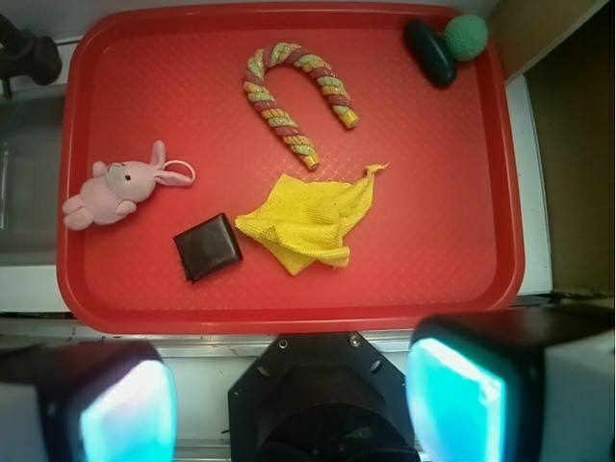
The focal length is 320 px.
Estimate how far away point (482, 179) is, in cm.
28.8
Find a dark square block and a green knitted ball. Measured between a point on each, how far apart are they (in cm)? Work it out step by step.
Dark square block: at (207, 248), depth ≈ 25.5 cm
Green knitted ball: at (465, 36), depth ≈ 27.2 cm
Gap in the image plane ≈ 29.7 cm
Depth gap = 27.2 − 25.5 = 1.7 cm
Straight-line distance = √(gap in the image plane² + depth gap²) = √(29.7² + 1.7²) = 29.7 cm
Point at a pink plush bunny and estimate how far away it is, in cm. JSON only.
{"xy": [120, 186], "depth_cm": 24.7}
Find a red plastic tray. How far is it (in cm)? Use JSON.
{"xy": [500, 193], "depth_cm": 27.9}
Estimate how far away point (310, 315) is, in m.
0.262
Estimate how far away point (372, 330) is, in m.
0.260
